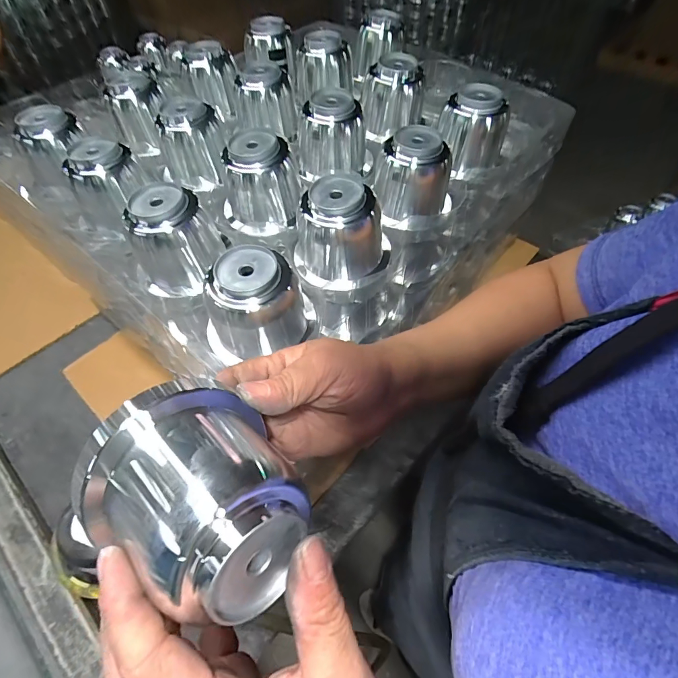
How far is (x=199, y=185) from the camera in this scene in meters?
0.44

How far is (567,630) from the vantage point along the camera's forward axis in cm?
15.4

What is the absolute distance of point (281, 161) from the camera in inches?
14.74

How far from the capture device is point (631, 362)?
0.19 m

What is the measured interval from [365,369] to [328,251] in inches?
5.53

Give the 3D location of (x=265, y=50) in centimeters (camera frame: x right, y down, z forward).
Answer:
(-10.7, -41.8, 57.8)

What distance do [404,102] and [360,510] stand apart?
486mm

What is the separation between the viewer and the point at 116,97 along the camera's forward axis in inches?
18.24

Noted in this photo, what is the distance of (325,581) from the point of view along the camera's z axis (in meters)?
0.15

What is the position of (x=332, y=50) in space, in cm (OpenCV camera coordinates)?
(-0.9, -38.5, 53.3)

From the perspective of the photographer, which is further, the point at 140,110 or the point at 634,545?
the point at 140,110

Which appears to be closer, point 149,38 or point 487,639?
point 487,639

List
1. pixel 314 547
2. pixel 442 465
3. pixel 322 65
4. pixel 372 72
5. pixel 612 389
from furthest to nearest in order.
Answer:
pixel 322 65 > pixel 372 72 > pixel 442 465 > pixel 612 389 > pixel 314 547

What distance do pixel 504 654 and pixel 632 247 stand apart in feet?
0.77

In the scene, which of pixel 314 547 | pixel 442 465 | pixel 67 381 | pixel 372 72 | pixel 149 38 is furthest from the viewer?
pixel 149 38

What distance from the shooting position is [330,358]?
22.6cm

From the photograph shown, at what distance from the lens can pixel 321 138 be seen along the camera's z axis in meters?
0.42

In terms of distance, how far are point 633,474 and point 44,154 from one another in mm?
570

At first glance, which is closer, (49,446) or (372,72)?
(372,72)

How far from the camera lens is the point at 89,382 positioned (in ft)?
1.88

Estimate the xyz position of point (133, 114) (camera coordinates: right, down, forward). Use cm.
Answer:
(-24.6, -26.9, 47.4)

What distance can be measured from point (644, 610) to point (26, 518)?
0.57 m

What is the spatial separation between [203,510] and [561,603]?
0.484 feet
